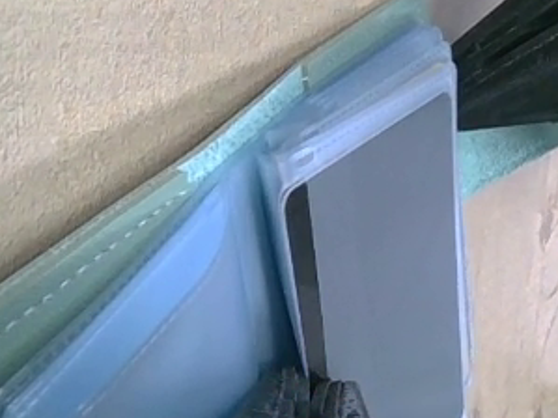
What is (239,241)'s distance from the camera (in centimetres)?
13.4

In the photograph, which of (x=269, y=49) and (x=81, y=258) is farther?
(x=269, y=49)

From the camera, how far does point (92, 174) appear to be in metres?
0.121

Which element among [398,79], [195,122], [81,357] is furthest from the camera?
[398,79]

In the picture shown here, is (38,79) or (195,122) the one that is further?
(195,122)

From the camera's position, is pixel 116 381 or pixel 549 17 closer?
pixel 116 381

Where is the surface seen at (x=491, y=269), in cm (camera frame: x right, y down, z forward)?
(6.9, 2.0, 25.6)

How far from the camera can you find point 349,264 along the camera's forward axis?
0.150 metres

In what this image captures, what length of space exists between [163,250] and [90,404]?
0.025 meters

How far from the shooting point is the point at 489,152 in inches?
8.46

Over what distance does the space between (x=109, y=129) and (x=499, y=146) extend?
0.126 m

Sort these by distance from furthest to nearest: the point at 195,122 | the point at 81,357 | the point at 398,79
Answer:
the point at 398,79 → the point at 195,122 → the point at 81,357

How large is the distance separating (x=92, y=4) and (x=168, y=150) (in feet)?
0.084

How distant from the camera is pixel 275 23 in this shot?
15.3cm

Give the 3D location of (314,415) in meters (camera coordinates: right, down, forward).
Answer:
(0.005, 0.031, 0.119)

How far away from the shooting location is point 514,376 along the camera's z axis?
11.26 inches

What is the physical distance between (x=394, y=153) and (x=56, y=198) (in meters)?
0.066

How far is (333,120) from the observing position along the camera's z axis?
0.472 feet

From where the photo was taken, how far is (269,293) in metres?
0.141

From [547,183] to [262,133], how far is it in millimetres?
187

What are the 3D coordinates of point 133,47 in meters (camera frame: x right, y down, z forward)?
(-0.021, -0.024, 0.125)

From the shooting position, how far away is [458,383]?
7.41 inches

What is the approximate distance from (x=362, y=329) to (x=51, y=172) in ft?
0.228
